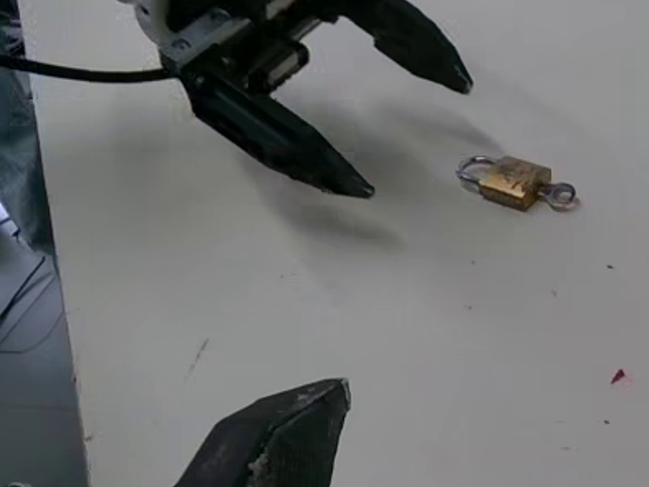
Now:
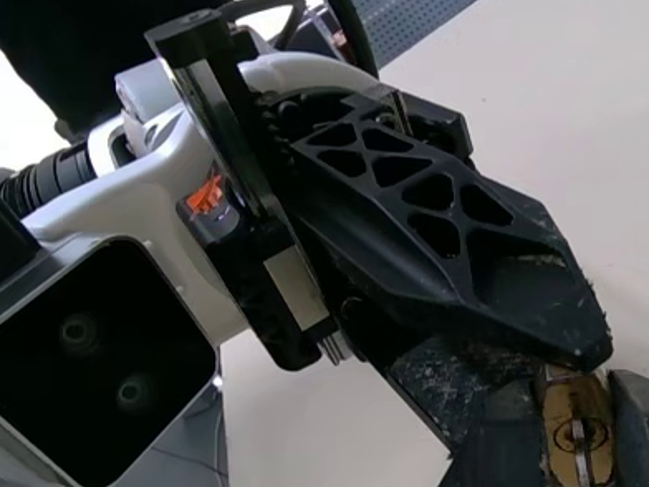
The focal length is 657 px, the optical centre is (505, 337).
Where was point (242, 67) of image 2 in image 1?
out of view
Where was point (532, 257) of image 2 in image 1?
moved
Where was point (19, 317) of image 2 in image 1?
out of view
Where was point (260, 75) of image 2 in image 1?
out of view
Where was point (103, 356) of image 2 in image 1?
out of view
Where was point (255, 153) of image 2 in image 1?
out of view
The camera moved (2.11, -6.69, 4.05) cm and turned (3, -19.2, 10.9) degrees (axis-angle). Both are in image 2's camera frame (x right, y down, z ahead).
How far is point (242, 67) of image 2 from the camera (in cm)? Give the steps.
In image 1: out of view, so can't triangulate
Depth by eye ≈ 12.0 cm
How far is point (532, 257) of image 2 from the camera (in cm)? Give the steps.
In image 1: it moved, so can't triangulate
Depth by eye ≈ 9.8 cm
